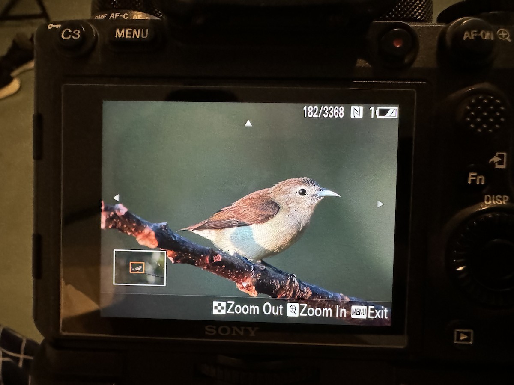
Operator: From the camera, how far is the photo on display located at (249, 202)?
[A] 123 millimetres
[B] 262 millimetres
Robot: A
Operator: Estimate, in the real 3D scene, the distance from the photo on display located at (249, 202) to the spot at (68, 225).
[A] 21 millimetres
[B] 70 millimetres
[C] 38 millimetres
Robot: C
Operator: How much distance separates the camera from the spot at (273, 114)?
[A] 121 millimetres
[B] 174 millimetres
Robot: A
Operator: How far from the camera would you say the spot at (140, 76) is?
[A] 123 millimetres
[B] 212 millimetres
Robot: A
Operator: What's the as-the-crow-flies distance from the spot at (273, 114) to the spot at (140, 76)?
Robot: 29 millimetres
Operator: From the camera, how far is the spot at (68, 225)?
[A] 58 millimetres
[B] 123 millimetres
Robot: B
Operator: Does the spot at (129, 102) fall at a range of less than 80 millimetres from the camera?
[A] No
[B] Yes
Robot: A
